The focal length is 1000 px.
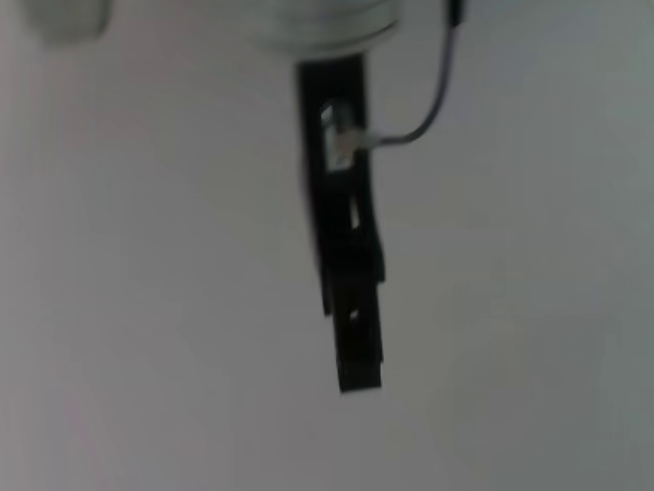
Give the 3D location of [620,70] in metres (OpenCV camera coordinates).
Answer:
(0.148, -0.089, 0.522)

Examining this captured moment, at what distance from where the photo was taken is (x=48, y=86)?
1.976ft

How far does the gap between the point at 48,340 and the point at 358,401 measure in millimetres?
174

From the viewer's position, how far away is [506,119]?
52.4 centimetres

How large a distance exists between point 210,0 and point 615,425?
13.20 inches

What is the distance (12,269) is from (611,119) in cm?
32.9

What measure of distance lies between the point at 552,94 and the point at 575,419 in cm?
17.0

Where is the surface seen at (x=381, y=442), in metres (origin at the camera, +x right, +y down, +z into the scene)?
(0.025, 0.092, 0.467)

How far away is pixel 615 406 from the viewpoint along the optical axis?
0.452 metres

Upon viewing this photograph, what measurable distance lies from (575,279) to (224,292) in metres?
0.174

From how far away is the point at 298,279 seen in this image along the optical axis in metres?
0.513

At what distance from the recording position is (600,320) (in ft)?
1.542

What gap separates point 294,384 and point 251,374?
0.076 feet

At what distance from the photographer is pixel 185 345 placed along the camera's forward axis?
0.512 meters

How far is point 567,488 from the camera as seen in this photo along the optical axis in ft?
1.449

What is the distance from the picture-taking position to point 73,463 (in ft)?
1.634

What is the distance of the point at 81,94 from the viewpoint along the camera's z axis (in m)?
0.594

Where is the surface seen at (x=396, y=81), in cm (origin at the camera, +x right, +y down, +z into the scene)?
(3.7, -8.9, 54.8)
